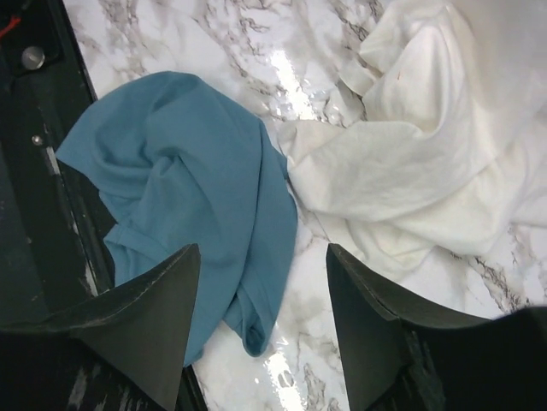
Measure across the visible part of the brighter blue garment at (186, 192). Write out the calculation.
Physical size: about 30.8 cm
Endpoints: (135, 81), (261, 353)
Apparent size = sqrt((261 - 135)^2 + (353 - 81)^2) = 300 px
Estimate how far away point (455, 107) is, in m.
0.267
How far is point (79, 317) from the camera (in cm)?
7.3
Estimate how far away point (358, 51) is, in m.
0.359
